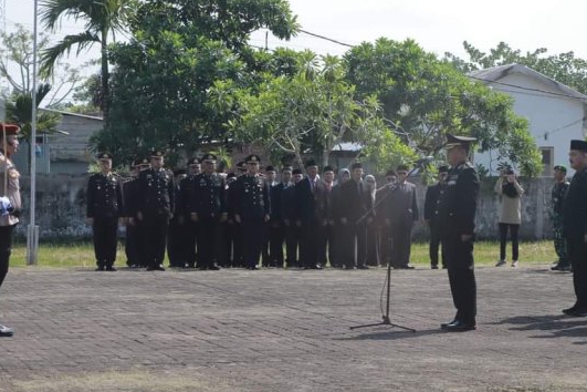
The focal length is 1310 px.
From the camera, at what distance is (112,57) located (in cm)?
3620

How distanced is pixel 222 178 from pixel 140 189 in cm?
179

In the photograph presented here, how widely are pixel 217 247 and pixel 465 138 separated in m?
11.8

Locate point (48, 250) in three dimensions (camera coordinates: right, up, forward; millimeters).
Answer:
(-5686, -1269, 30551)

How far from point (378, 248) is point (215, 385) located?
1663 cm

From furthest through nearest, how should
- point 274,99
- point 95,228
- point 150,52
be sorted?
point 150,52
point 274,99
point 95,228

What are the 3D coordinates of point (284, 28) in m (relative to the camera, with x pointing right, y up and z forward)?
(-0.25, 4.82, 37.85)

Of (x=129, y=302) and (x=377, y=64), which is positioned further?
(x=377, y=64)

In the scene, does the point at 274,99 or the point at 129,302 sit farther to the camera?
the point at 274,99

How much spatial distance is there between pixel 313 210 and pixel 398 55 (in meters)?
13.2

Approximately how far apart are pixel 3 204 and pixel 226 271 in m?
10.5

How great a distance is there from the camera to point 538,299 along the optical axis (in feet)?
57.5

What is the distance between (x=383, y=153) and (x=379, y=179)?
13.0 ft

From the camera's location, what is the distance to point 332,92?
30.3 m

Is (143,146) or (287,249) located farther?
(143,146)

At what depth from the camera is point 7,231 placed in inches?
497

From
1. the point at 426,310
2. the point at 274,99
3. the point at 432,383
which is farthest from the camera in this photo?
the point at 274,99

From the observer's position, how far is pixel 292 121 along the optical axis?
29922mm

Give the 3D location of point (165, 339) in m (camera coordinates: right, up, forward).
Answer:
(-1.20, -1.34, 12.33)

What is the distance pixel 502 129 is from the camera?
37073mm

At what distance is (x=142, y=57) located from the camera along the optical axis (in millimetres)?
36149

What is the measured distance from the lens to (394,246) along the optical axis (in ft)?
80.7

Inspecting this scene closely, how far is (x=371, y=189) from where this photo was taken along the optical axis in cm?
2497
